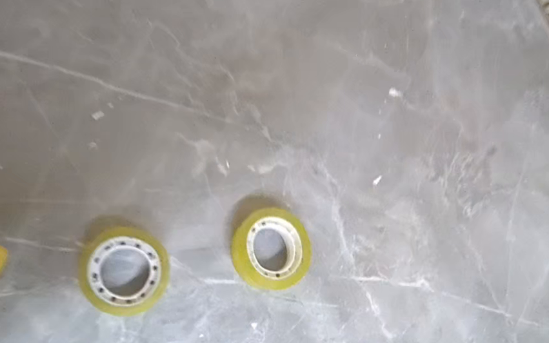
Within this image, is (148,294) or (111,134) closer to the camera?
(148,294)

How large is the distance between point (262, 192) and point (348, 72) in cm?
11.1

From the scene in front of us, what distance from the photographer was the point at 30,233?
23.4cm

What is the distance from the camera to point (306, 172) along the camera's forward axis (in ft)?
0.97

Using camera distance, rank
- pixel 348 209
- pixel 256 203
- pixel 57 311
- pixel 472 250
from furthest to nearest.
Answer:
pixel 472 250 → pixel 348 209 → pixel 256 203 → pixel 57 311

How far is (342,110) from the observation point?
32.0 centimetres

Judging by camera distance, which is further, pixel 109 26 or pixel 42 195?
pixel 109 26

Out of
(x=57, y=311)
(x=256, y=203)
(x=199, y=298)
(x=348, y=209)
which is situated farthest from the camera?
(x=348, y=209)

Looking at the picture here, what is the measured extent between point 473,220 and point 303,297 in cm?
15.5

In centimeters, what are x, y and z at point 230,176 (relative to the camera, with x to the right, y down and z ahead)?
(-2.8, 0.5, 27.9)

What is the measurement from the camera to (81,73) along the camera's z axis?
0.27 meters

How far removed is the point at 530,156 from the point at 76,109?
0.35m

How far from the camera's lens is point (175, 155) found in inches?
10.68

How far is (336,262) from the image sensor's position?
0.29 metres

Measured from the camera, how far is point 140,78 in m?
0.28

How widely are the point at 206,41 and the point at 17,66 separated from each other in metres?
0.11

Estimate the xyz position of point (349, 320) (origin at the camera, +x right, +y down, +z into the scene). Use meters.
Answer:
(0.051, 0.094, 0.279)

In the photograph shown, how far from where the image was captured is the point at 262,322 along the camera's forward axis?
26.0 cm

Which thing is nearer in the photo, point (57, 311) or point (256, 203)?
point (57, 311)

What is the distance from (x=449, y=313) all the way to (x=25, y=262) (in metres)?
0.28

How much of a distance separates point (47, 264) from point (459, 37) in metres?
0.35

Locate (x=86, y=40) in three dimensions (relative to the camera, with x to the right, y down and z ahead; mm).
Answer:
(-112, -71, 273)

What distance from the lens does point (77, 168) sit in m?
0.25
